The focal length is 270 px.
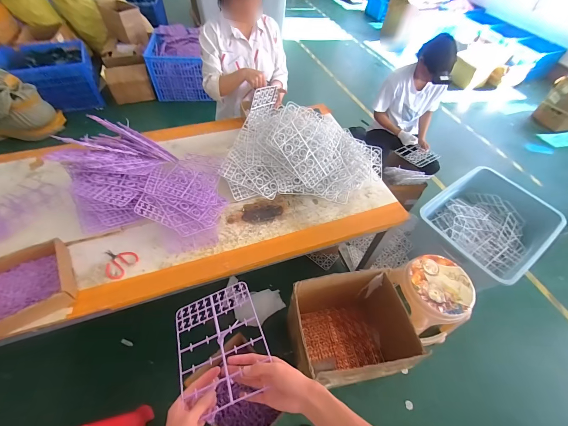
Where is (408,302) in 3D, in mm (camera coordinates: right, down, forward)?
(520, 374, 1133)

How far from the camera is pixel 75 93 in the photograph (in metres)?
1.969

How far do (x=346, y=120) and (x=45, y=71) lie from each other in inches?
91.63

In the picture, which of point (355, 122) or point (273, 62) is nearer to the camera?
point (273, 62)

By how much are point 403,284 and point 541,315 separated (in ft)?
2.733

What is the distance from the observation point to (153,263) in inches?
33.20

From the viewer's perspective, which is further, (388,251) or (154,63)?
(154,63)

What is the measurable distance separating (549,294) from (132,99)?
10.071 ft

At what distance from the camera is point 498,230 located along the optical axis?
4.471 ft

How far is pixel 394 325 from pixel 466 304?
0.943ft

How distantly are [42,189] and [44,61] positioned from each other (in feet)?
5.523

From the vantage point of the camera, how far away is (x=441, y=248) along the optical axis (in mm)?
1286

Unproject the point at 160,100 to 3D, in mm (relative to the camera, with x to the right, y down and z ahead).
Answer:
(-1026, -935, 2254)

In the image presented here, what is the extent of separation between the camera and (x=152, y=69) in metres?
2.075

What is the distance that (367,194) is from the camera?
1.058m

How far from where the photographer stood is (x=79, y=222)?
2.870ft

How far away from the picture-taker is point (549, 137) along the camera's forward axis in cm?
203.8

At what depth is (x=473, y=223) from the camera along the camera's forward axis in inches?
55.80

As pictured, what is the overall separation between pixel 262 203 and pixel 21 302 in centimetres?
73.8

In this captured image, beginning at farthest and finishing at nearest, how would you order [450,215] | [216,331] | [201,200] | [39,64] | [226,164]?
[39,64] → [450,215] → [226,164] → [201,200] → [216,331]

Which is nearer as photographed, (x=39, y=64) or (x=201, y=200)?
(x=201, y=200)

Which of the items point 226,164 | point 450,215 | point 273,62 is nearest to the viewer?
point 226,164

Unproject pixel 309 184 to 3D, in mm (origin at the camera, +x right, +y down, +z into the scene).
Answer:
(88, -99, 952)
